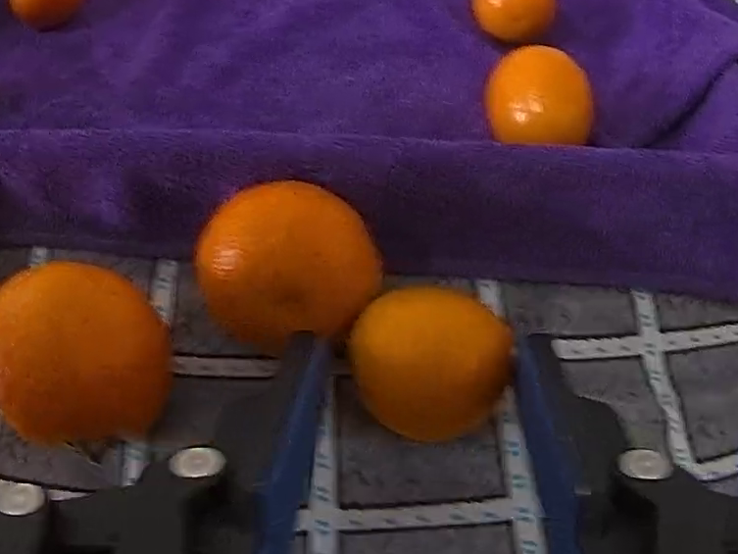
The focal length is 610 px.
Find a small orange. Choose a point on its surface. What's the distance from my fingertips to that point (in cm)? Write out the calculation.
Where the fingertips would meet: pixel (426, 364), depth ≈ 12.9 cm
Small orange: pixel (537, 92), depth ≈ 16.7 cm
Ahead = object depth - fingertip depth = 16.7 - 12.9 = 3.8 cm
Right of the fingertips ≈ 3.2 cm
Down from the fingertips ≈ -6.6 cm
Distance = √(ahead² + right² + down²) = √(3.8² + 3.2² + (-6.6)²) = 8.3 cm
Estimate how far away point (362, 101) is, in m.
0.194
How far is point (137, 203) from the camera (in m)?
0.137
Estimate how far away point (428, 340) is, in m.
0.109
